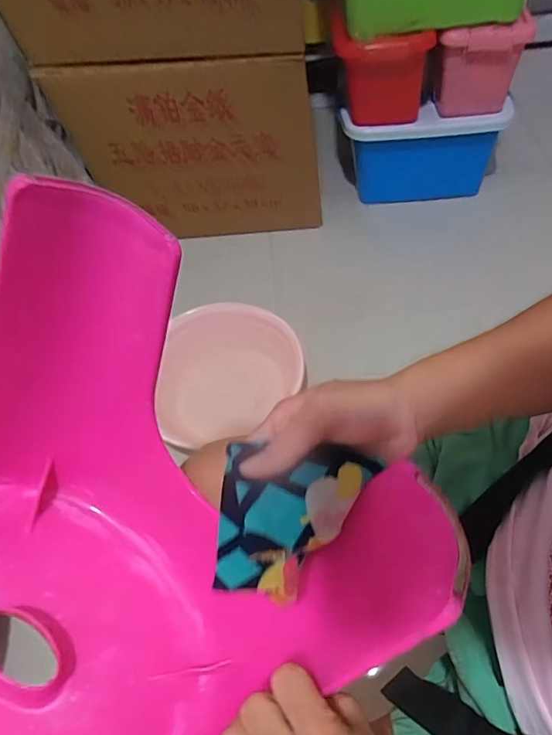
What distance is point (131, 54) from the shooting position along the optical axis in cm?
108.2

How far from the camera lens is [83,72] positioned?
994 mm

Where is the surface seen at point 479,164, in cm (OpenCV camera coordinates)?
(53.9, -52.3, 116.3)

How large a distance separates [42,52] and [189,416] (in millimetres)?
782

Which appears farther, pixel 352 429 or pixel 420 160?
pixel 420 160

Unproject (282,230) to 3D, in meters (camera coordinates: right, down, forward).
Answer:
(0.039, -0.364, 1.301)

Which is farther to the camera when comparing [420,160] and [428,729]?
[420,160]

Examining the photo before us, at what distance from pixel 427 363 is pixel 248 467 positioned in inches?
5.25

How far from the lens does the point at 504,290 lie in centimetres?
173.4

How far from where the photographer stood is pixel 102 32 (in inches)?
39.91

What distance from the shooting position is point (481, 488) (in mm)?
351

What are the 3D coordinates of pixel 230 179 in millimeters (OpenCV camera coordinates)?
(-84, -431, 1154)

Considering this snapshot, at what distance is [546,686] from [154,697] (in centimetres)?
28.7

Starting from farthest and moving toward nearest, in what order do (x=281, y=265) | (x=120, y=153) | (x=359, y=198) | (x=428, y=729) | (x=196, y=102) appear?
1. (x=281, y=265)
2. (x=359, y=198)
3. (x=120, y=153)
4. (x=196, y=102)
5. (x=428, y=729)

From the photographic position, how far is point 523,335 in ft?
0.979

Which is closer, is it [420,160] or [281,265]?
[420,160]

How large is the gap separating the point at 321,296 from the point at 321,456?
4.368 feet

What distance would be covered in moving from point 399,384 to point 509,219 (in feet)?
5.184

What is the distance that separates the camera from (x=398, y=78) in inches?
41.40

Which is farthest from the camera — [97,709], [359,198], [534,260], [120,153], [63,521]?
[534,260]

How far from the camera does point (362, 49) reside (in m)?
0.961

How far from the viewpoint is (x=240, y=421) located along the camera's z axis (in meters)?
1.057

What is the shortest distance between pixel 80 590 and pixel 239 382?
0.650 m
